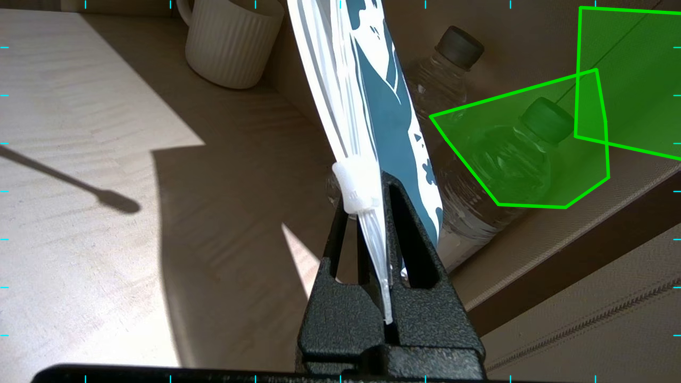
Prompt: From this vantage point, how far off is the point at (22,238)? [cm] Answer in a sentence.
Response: The point at (22,238) lies at roughly 21 cm from the camera.

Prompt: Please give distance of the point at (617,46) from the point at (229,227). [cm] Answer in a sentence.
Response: Measured in 3D, the distance from the point at (617,46) to the point at (229,227) is 33 cm.

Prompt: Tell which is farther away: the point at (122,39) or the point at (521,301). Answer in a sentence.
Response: In terms of distance to the camera, between the point at (122,39) and the point at (521,301) the larger belongs to the point at (122,39).

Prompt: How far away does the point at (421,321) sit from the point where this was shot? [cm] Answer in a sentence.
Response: Measured from the camera, the point at (421,321) is 7 cm away.

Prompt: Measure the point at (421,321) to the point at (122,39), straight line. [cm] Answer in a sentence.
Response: The segment joining the point at (421,321) and the point at (122,39) has a length of 47 cm.

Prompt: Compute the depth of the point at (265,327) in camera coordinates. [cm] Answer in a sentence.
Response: The distance between the lens and the point at (265,327) is 24 cm.

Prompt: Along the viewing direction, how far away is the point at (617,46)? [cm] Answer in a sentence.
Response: The point at (617,46) has a depth from the camera of 25 cm.

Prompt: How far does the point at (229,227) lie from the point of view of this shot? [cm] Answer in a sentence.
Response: The distance between the lens and the point at (229,227) is 28 cm.

